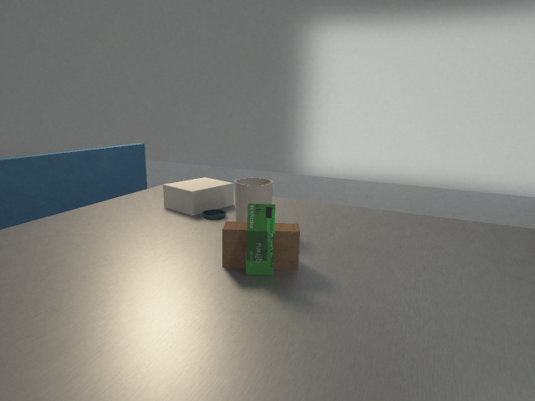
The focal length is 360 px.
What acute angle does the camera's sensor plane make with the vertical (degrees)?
about 14 degrees

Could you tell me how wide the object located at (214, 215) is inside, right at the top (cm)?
about 4.8 cm

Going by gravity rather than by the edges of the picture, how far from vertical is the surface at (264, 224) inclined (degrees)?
about 17 degrees

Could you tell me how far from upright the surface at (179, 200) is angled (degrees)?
about 0 degrees

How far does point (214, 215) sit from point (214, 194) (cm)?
about 6.2 cm

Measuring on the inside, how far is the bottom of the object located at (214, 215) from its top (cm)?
about 0.7 cm

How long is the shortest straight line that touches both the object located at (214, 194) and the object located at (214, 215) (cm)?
about 1.3 cm

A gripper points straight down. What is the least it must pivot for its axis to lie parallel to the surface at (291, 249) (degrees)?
about 0 degrees

